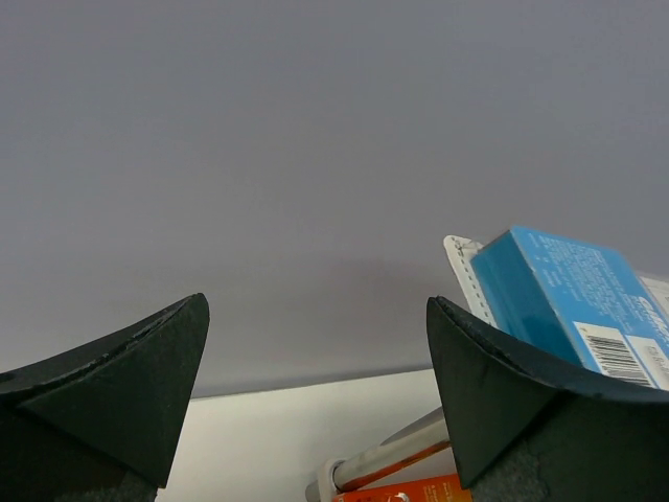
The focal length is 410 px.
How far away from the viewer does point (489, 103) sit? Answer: approx. 24.4 cm
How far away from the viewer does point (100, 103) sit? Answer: approx. 18.5 cm
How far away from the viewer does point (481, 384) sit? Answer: approx. 9.6 cm
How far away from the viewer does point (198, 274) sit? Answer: approx. 28.7 cm
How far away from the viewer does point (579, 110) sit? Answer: approx. 26.8 cm
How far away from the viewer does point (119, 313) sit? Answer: approx. 29.5 cm
